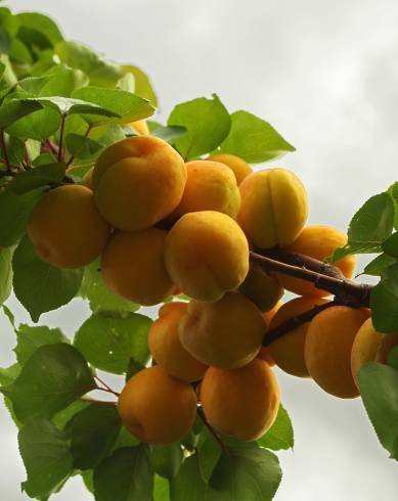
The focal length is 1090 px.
[INFO] range the cluster of apricots at [218, 276] to the green leaf at [42, 281]: 12.9cm
[INFO] the yellow apricot at [138, 182] camera depth: 52.6cm
[INFO] camera-to-cluster of apricots at [218, 276] distance: 51.7cm
